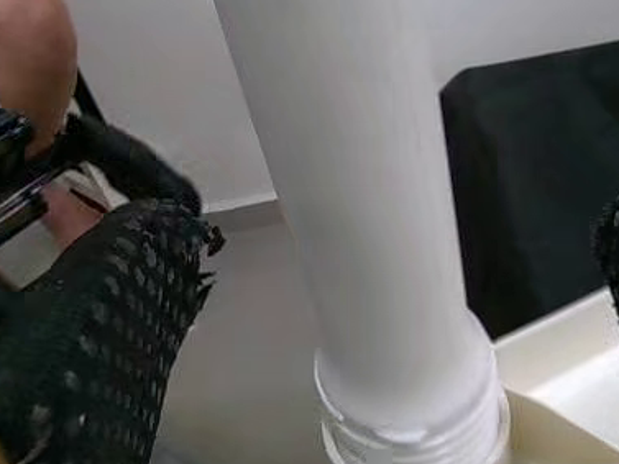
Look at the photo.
Query: Find out if the surface at 58,441 is farther than 14 cm from the camera
Return a boolean.
Result: false
Query: Find out if the surface at 585,150 is farther than 20 cm from the camera
Return a boolean.
Result: true
Query: Find out if the surface at 92,450 is farther than 20 cm from the camera
Return a boolean.
Result: false
Query: Find out if the surface at 148,407 is farther than 5 cm from the camera
Return a boolean.
Result: true
Query: Find out if the surface at 115,340 is farther than 4 cm from the camera
Return a boolean.
Result: true
Query: Find out if the surface at 501,456 is farther than 9 cm from the camera
Return a boolean.
Result: true
Query: The surface at 537,150 is how far from the camera in centimetres?
Result: 34.2 cm, roughly.
Query: Estimate the distance that separates the surface at 92,450 and the surface at 537,150. Measure in centimetres.
Result: Approximately 31.5 cm.
